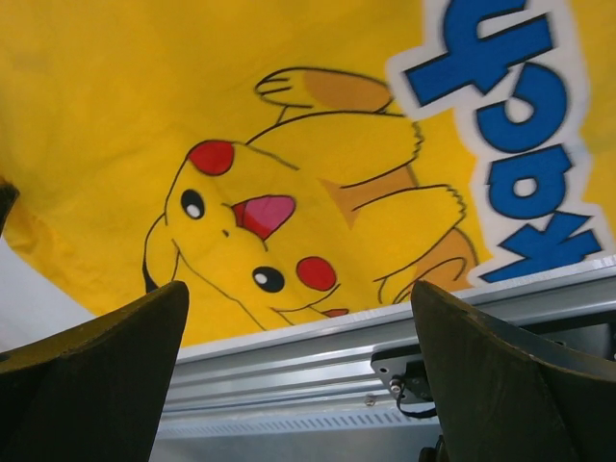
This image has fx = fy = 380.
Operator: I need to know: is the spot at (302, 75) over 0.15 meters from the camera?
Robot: yes
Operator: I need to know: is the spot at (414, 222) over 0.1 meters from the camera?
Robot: yes
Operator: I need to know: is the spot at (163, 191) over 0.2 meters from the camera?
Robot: yes
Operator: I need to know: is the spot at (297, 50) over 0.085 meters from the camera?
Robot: yes
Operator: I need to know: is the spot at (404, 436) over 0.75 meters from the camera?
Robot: no
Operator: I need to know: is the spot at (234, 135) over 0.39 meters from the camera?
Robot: no
